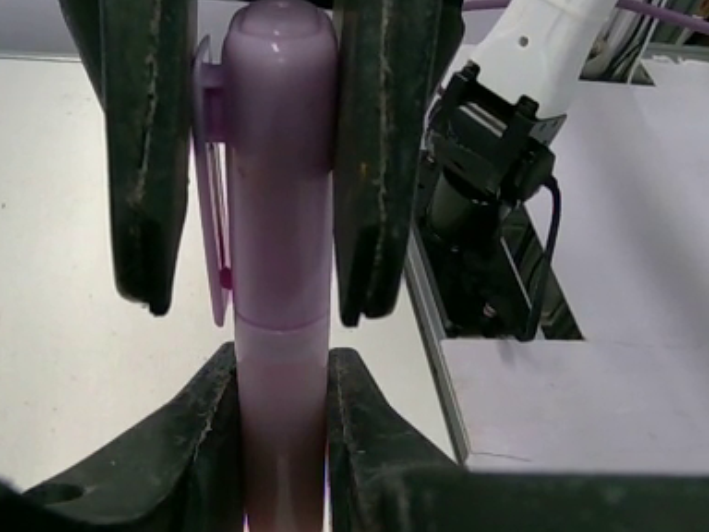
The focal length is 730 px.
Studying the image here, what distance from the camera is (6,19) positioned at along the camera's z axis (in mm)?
676

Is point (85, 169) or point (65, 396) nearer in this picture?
point (65, 396)

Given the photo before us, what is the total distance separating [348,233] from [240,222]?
24 mm

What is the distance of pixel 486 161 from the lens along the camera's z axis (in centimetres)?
49.8

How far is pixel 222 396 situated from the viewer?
0.111m

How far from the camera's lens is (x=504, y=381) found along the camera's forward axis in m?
0.519

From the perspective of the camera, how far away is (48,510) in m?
0.037

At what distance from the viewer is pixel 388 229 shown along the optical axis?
7.2 cm

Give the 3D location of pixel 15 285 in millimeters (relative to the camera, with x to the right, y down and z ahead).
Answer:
(-232, 13, 483)

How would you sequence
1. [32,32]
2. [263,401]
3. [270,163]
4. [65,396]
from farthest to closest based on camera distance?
[32,32], [65,396], [263,401], [270,163]

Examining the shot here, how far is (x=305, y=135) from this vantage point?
0.088 m

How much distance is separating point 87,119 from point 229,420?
1.876 feet

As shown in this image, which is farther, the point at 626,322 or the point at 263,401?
the point at 626,322

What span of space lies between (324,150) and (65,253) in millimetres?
467

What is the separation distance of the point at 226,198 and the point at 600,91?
79.4 cm

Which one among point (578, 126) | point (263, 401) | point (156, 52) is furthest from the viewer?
point (578, 126)

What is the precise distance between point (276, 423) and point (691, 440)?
0.492 metres

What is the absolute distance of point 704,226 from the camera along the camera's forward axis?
2.280 feet

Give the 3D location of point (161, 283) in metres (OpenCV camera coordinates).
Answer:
(-0.019, 0.002, 0.071)

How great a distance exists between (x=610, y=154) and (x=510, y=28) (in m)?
0.322

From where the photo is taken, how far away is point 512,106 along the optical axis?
482 millimetres

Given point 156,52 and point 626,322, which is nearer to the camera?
point 156,52

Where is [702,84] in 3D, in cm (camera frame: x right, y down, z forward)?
(41.1, -21.5, 87.8)
